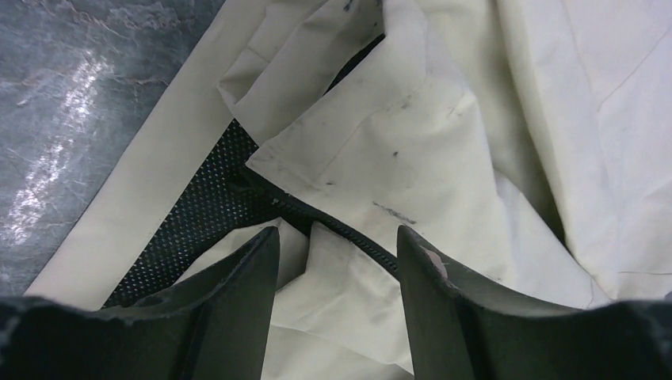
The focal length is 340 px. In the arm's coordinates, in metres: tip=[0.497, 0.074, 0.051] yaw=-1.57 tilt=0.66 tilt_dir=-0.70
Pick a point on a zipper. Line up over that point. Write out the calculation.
Zipper: pixel (299, 209)
Spot straight below the gripper: (324, 221)
Offset right in the image ≈ -0.011 m
Offset up in the image ≈ 0.007 m
Image right, in the arm's axes = (cos(yaw), sin(yaw)) = (cos(-1.57), sin(-1.57)) = (0.001, -1.000)
Image up, in the arm's axes = (-sin(yaw), cos(yaw)) = (1.000, 0.001)
Move = offset right × image right + offset up × image up = -0.011 × (0.001, -1.000) + 0.007 × (1.000, 0.001) = (0.007, 0.011) m
Goal = tip + move = (0.497, 0.074) + (0.007, 0.011) = (0.504, 0.085) m
Distance to move = √(0.007² + 0.011²) = 0.013 m
Lined up to begin with (within 0.02 m)? 0.013 < 0.02, so yes
